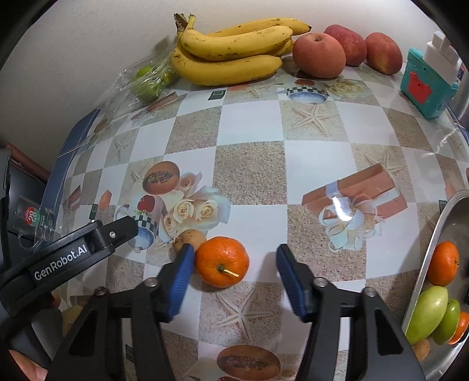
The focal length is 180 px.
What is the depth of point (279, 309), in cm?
11.6
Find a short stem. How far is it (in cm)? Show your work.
Position in the image: (221, 268)
Opposite edges: (217, 265), (234, 276)
Size in pixels = √((234 − 217)² + (276 − 265)²) = 20 px
Physical size ≈ 1.3 cm
Depth = focal length × physical size / size in pixels = 180 × 1.3 / 20 = 11.7 cm
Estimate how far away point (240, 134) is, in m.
0.17
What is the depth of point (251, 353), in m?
0.11
